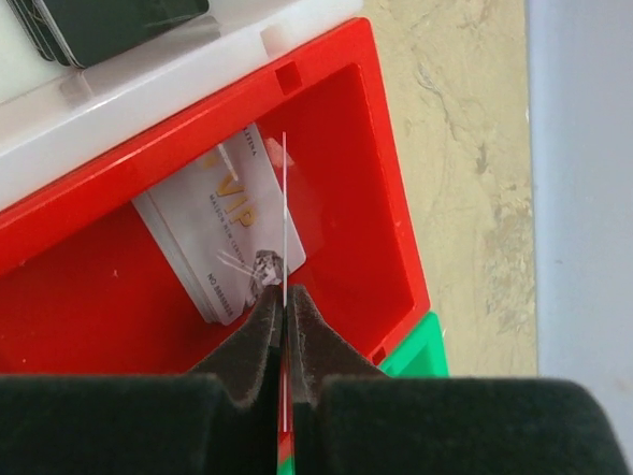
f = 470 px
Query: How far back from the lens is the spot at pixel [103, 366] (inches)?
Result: around 7.3 in
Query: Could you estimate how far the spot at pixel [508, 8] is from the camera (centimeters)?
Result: around 32.6 cm
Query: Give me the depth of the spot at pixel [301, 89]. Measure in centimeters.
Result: around 12.4 cm
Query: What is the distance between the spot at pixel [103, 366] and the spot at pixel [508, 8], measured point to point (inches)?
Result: around 13.1 in
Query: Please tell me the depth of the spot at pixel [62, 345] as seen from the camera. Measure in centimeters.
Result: around 17.2 cm
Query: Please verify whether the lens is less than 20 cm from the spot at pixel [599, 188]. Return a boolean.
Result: false
